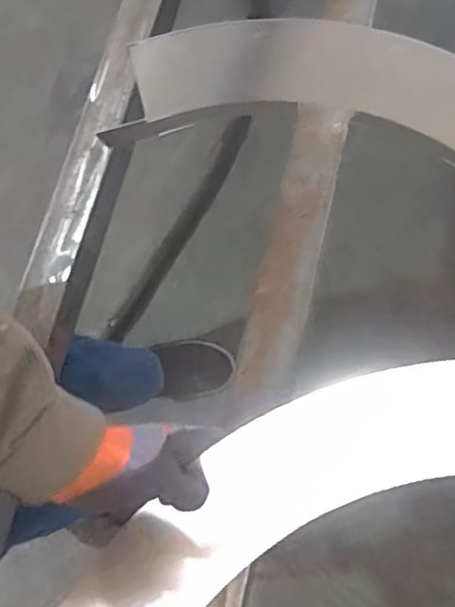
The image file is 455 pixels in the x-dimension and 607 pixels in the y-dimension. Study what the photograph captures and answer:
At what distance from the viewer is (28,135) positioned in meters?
1.47

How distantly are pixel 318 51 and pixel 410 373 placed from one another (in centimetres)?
35.5

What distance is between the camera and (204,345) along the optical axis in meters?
1.24

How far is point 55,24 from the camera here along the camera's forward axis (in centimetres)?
143.4

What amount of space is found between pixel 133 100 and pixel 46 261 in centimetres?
24.4

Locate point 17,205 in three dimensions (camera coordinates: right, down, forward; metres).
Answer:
(-0.471, -0.240, 1.479)

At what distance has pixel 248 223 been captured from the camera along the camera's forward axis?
1.32 m

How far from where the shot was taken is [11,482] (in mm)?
483

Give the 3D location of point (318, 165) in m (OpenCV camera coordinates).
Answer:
(0.100, -0.150, 0.623)

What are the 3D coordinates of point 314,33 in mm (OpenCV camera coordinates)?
(95, -298, 616)

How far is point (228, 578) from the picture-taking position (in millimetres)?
565

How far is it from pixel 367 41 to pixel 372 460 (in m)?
0.42

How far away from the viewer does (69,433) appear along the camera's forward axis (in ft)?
1.57

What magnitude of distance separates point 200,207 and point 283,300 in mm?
759

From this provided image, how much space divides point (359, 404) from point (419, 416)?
54mm

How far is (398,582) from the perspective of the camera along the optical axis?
3.567 feet

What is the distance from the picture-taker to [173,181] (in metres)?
1.36

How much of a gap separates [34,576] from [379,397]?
91.3 cm
